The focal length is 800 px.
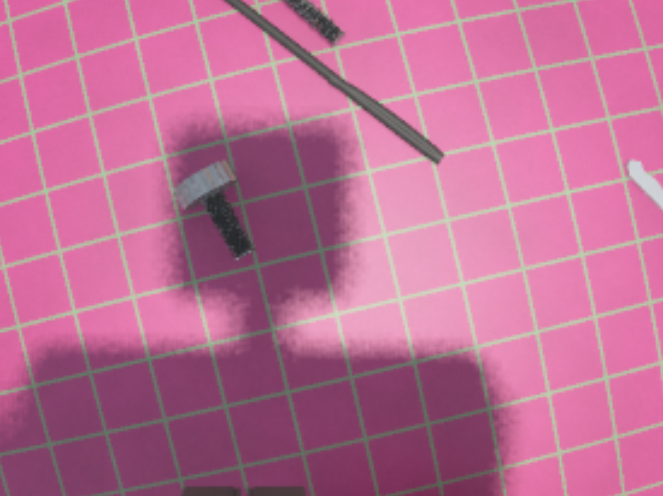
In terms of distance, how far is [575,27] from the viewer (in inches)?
9.91

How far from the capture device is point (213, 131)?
25.0cm

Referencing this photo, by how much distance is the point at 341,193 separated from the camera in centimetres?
25.0

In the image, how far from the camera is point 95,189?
24.9cm

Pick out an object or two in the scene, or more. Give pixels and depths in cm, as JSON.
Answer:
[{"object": "bolt", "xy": [215, 205], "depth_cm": 23.7}]

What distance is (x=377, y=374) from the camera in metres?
0.249

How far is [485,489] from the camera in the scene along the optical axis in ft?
0.819

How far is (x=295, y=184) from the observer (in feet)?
0.820
